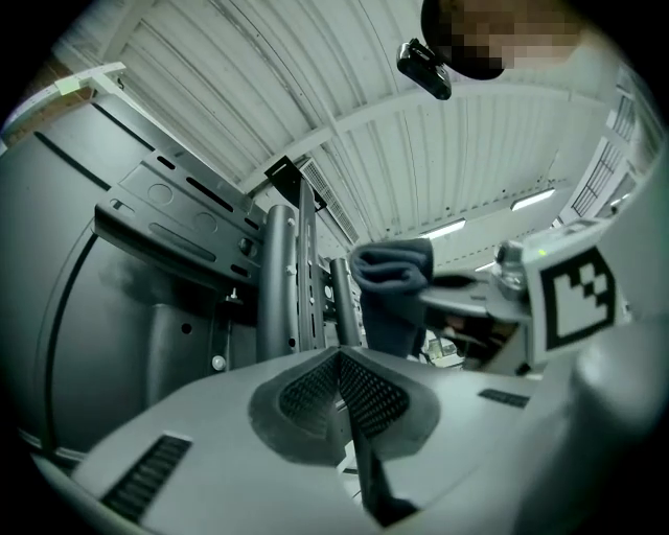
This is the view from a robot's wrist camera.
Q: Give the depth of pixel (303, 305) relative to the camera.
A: Its depth is about 280 mm.
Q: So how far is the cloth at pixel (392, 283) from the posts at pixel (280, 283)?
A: Close to 129 mm.
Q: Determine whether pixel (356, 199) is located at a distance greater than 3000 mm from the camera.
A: No
